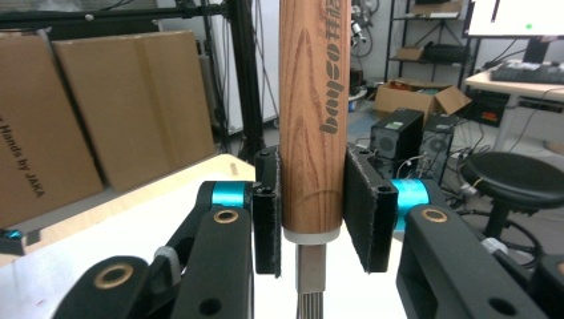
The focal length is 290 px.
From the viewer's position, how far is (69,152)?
1655mm

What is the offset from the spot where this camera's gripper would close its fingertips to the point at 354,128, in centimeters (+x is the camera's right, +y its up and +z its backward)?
(63.9, 28.1, -246.9)

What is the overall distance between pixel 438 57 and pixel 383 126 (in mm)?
1409

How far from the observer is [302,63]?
3.46 inches

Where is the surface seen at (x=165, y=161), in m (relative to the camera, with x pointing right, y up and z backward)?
(-0.794, -0.017, -1.975)

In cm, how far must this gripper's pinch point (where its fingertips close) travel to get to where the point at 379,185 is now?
4.0

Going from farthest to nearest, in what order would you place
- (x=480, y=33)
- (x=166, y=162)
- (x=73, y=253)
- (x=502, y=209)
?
1. (x=166, y=162)
2. (x=480, y=33)
3. (x=502, y=209)
4. (x=73, y=253)

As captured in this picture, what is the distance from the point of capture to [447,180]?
171.5cm

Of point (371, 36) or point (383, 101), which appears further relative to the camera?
point (371, 36)

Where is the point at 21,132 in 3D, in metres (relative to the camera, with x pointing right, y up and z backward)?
(-1.355, 0.140, -1.497)

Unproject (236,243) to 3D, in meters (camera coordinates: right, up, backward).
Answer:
(-0.009, -0.017, -0.059)

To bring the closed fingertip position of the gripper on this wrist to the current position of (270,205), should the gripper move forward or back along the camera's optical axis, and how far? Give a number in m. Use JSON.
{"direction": "back", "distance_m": 0.038}

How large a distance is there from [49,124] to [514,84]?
2.236 metres

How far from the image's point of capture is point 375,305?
0.345m

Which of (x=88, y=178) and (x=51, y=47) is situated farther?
(x=88, y=178)

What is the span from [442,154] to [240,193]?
171.3cm

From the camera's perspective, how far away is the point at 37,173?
1.591 metres

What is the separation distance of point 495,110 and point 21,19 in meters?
2.875

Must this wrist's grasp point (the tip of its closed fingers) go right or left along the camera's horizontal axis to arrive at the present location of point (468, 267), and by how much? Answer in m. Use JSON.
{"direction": "right", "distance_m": 0.025}

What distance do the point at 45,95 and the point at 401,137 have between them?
1.901 m

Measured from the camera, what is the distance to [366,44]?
10.371 feet

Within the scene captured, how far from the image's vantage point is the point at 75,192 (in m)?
1.736

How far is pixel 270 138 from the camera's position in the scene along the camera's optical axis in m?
2.476

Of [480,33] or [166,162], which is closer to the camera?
[480,33]

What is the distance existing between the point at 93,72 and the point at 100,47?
0.140m

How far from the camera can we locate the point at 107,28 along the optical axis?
5.610 ft

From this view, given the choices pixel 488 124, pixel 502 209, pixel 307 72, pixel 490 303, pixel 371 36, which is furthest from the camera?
pixel 371 36
